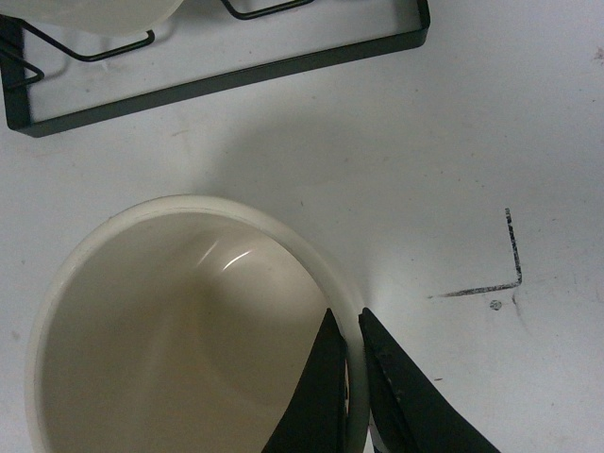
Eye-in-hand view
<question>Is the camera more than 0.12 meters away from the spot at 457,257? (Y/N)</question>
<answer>Y</answer>
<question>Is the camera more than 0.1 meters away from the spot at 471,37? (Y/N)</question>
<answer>Y</answer>
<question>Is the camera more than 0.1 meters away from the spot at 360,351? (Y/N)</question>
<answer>N</answer>
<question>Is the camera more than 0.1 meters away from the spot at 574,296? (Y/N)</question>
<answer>Y</answer>
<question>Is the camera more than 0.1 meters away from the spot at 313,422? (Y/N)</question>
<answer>N</answer>
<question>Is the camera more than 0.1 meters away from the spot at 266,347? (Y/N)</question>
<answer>Y</answer>
